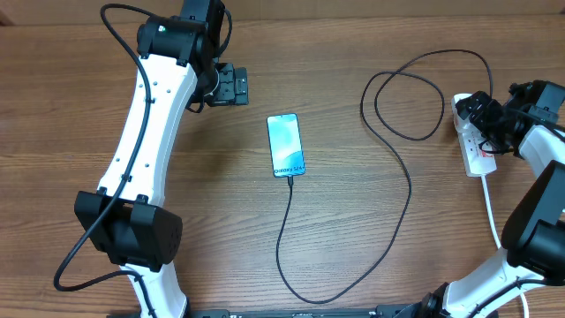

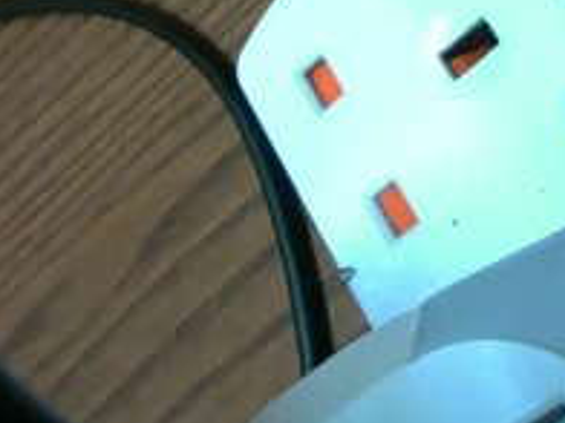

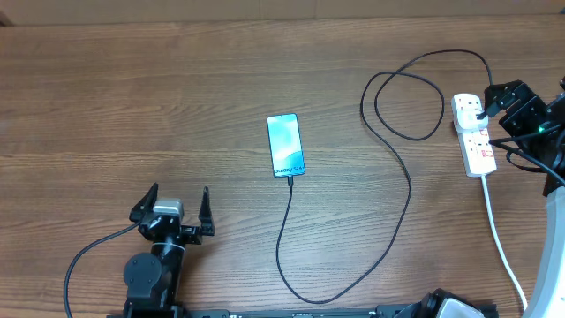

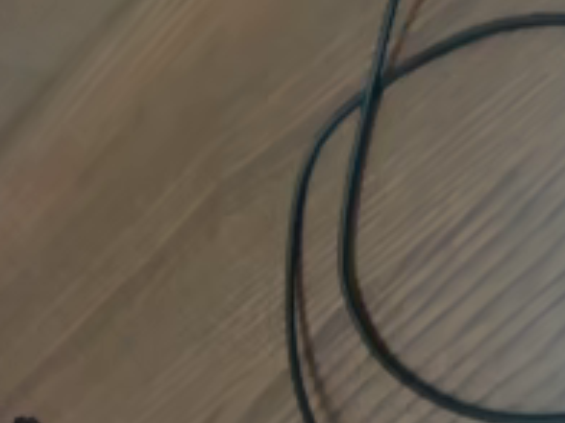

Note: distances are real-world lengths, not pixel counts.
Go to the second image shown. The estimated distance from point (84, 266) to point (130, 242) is 14 mm.
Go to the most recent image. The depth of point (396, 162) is 434 mm.
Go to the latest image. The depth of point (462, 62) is 418 mm.
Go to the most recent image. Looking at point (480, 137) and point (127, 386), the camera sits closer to point (480, 137).
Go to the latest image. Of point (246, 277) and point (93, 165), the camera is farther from point (93, 165).
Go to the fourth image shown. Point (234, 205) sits 502 mm from the camera.
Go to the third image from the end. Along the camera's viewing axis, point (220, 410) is 187 mm out.
